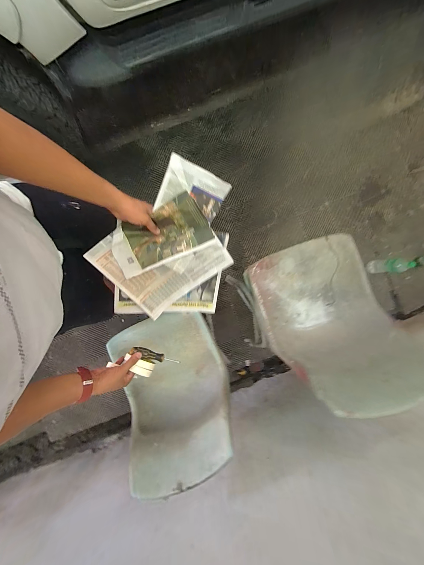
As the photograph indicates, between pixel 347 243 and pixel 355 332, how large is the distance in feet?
1.162

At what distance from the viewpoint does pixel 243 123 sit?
135.3 centimetres

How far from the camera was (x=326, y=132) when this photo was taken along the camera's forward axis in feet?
4.489

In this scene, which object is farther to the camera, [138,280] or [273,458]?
[273,458]

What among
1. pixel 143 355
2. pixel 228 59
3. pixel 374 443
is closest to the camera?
pixel 143 355

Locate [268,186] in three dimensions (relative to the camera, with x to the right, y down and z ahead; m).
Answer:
(0.369, -0.631, 1.400)

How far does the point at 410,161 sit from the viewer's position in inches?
53.99

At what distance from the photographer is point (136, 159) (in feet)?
4.646

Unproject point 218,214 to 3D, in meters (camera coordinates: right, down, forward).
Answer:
(0.046, -0.447, 1.397)

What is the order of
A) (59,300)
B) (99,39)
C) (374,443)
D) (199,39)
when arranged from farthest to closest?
(199,39) > (99,39) > (374,443) > (59,300)

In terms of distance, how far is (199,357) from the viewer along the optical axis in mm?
1019

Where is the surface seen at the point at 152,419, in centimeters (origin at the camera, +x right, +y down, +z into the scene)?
(-25.5, 58.5, 91.2)

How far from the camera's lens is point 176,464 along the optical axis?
732mm

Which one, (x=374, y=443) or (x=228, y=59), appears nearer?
(x=374, y=443)

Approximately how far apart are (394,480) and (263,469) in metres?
0.403

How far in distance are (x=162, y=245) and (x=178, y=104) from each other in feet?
4.550

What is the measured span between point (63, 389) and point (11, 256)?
12.81 inches

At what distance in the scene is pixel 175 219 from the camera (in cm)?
55.8

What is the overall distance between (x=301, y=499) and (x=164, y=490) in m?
0.441

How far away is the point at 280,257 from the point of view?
2.896 feet

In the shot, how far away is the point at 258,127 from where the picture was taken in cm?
135.0

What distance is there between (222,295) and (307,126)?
121.2 centimetres

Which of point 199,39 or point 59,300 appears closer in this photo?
point 59,300
